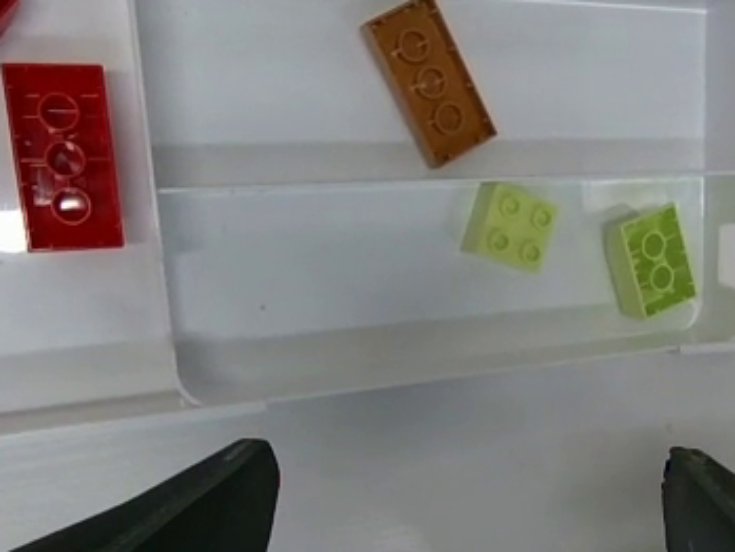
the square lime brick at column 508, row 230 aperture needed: 36 millimeters
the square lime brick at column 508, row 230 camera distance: 359 millimeters
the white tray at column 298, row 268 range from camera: 345 millimeters
